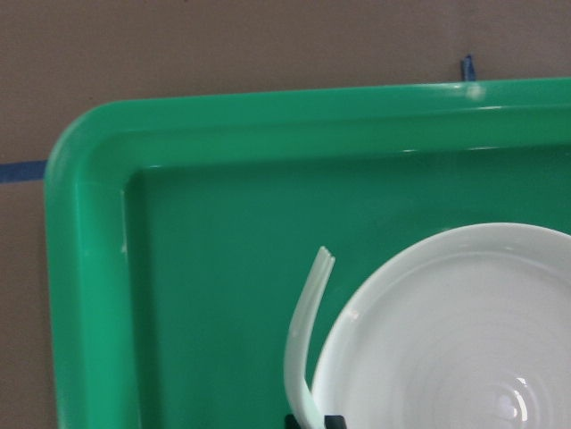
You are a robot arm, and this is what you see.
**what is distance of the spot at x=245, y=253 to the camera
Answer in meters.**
0.208 meters

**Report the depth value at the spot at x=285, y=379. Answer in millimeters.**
182 millimeters

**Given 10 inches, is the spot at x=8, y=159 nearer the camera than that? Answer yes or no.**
yes

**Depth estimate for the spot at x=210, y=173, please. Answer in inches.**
8.3 inches

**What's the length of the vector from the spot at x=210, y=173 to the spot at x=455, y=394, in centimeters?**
16.3 centimeters

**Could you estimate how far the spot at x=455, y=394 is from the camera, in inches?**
8.0 inches

